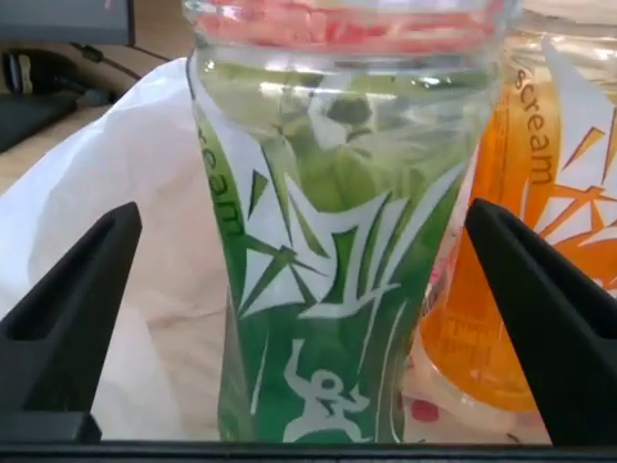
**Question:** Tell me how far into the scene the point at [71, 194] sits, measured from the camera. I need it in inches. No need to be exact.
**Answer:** 6 inches

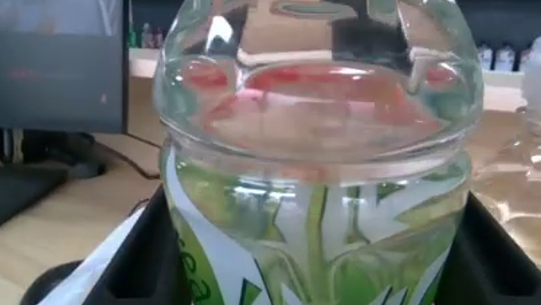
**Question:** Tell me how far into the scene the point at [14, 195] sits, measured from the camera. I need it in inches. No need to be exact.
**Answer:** 22 inches

